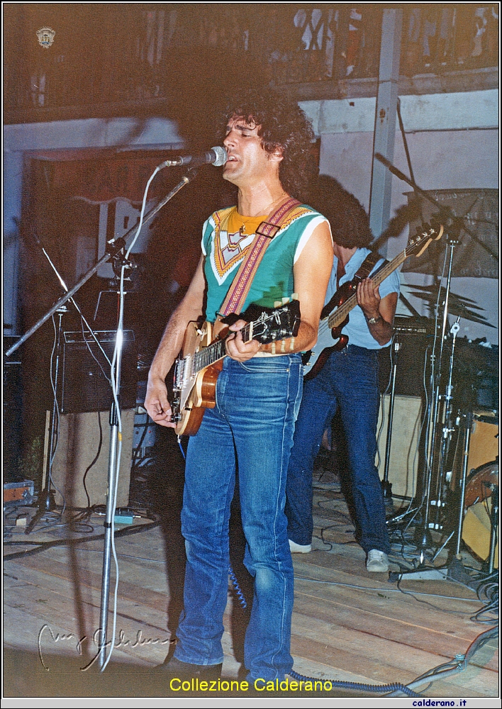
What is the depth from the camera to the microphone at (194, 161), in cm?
192.8
